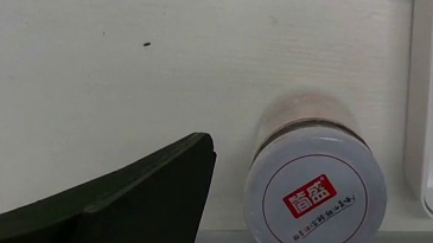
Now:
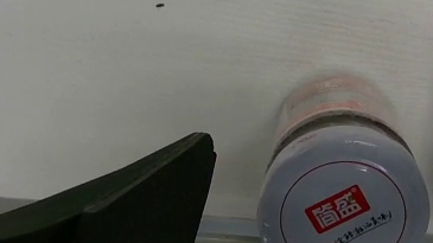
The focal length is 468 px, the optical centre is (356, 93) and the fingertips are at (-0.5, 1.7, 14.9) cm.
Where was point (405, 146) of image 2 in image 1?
[363, 142]
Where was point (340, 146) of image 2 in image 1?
[308, 142]
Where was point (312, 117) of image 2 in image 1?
[285, 125]
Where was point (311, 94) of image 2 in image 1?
[283, 109]
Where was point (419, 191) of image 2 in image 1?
[375, 176]
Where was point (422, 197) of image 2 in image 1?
[379, 181]
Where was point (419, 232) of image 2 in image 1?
[380, 213]
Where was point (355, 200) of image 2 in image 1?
[324, 187]
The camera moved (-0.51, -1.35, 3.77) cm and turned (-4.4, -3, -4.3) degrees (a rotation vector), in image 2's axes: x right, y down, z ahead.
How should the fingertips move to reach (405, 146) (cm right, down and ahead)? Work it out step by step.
In image 1: (363, 142)
Lens distortion: small
Corrected for the turn = (363, 142) rotated by (4.4, 3, 4.3) degrees = (385, 107)
Shift in y = 107 - 146 = -39 px
Pixels from centre = 107 - 93 = 14 px
Depth = (focal length * move down - pixels from centre * move ahead) / shift = (468 * (-1.35) - 14 * 3.77) / (-39) = (-631.8 - 52.78) / (-39) = -684.58 / (-39) = 17.6 cm
Right of the camera = (x - centre x) * depth / focal length = (405 - 356) * 17.6 / 468 = 1.8 cm
Down from the camera = (y - centre y) * depth / focal length = (146 - 93) * 17.6 / 468 = 2.0 cm
From the fingertips = (right, down, depth) - fingertips = (1.8, 2.0, 17.6) - (-0.5, 1.7, 14.9) = (2.3, 0.3, 2.7) cm
Between the fingers? no
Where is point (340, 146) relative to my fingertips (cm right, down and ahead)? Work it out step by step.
In image 1: (308, 142)
Lens distortion: small
Corrected for the turn = (308, 142) rotated by (4.4, 3, 4.3) degrees = (331, 103)
Shift in y = 103 - 146 = -43 px
Pixels from centre = 103 - 93 = 10 px
Depth = (focal length * move down - pixels from centre * move ahead) / shift = (468 * (-1.35) - 10 * 3.77) / (-43) = (-631.8 - 37.7) / (-43) = -669.5 / (-43) = 15.6 cm
Right of the camera = (x - centre x) * depth / focal length = (340 - 356) * 15.6 / 468 = -0.5 cm
Down from the camera = (y - centre y) * depth / focal length = (146 - 93) * 15.6 / 468 = 1.8 cm
From the fingertips = (right, down, depth) - fingertips = (-0.5, 1.8, 15.6) - (-0.5, 1.7, 14.9) = (0.0, 0.1, 0.7) cm
Between the fingers? yes
